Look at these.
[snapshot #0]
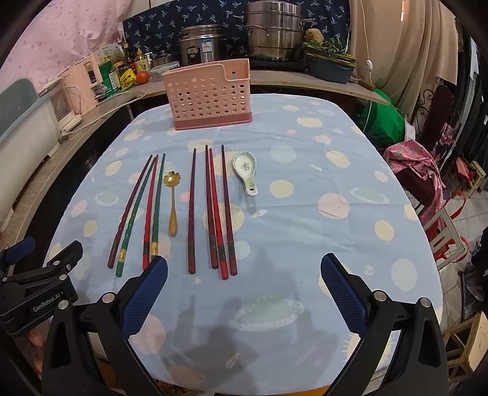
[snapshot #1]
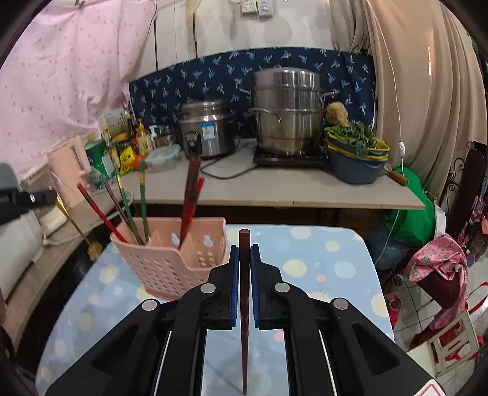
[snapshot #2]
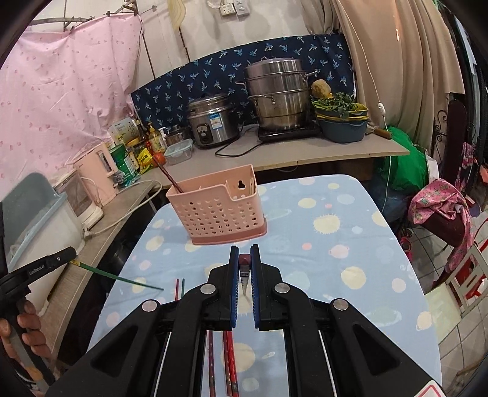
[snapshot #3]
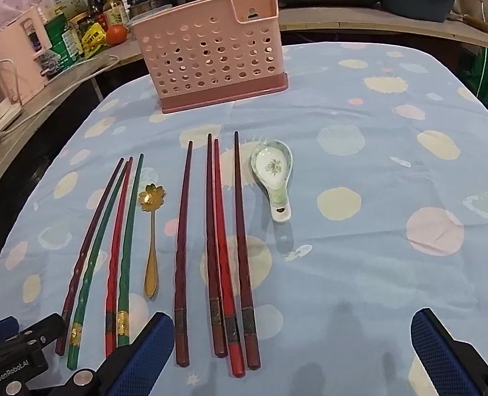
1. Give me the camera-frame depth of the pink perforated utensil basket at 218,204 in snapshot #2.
14.6 in
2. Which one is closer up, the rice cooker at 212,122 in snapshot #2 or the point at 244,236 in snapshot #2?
the point at 244,236 in snapshot #2
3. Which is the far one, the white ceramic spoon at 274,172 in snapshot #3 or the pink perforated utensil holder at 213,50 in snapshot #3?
the pink perforated utensil holder
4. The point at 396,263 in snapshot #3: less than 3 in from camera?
nope
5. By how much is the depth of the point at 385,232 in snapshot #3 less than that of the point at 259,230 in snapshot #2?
8.7 in
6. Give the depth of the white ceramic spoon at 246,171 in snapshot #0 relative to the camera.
11.6 in
